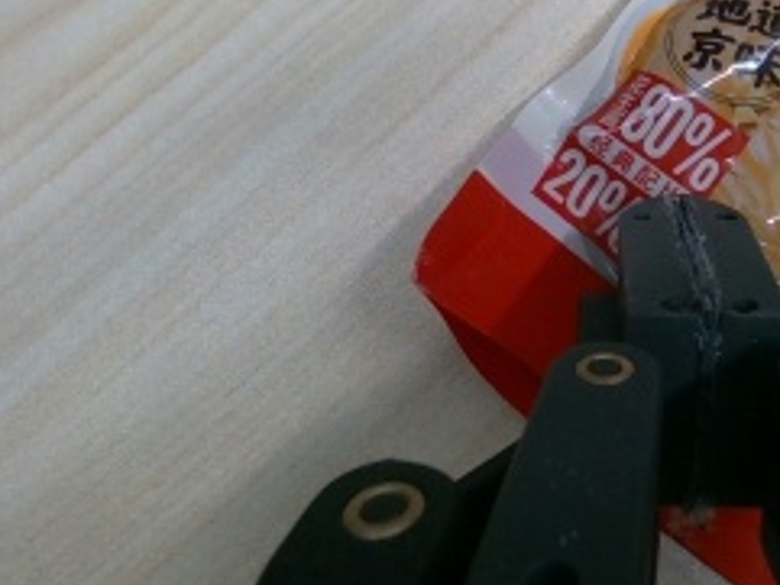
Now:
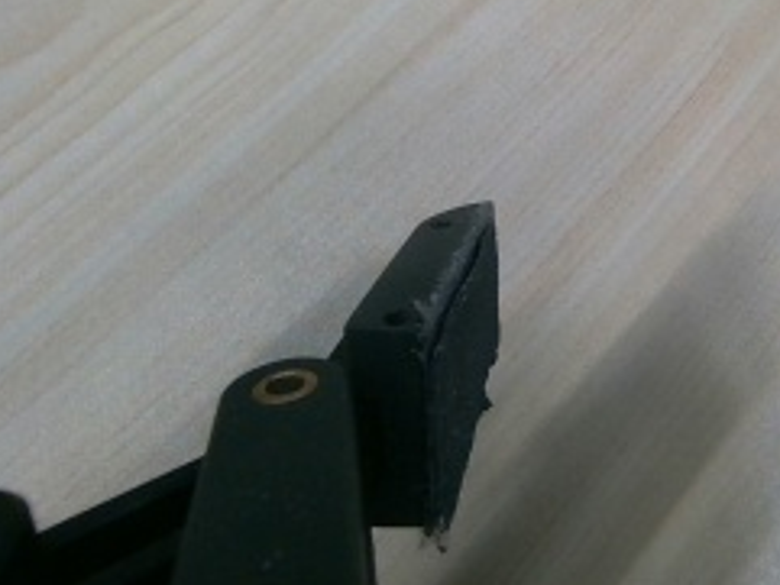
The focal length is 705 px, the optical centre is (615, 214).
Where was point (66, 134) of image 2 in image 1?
[167, 69]
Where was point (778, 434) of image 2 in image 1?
out of view
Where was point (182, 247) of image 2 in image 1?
[291, 199]
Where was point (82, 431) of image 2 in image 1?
[191, 391]
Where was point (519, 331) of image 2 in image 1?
hidden
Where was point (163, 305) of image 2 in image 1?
[271, 261]
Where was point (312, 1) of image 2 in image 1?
out of view
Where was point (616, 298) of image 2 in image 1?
hidden
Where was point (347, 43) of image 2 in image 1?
out of view
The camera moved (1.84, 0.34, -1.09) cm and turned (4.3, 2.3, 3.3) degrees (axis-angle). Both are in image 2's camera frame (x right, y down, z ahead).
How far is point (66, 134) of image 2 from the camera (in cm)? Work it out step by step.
Match in image 1: (167, 69)
Lens distortion: small
With the camera's turn undone = (167, 69) rotated by (-4.3, -2.3, -3.3) degrees = (125, 147)
Disparity in x = 125 - 66 = 59 px
Pixels from centre = 125 - 615 = -490 px
Depth = (focal length × move right - pixels from centre × move ahead) / disparity = (705 × 1.84 - (-490) × (-1.09)) / 59 = (1297.2 - 534.1) / 59 = 763.1 / 59 = 12.9 cm
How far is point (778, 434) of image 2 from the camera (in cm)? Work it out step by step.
Match in image 1: out of view, so can't triangulate
Depth by eye ≈ 12.4 cm
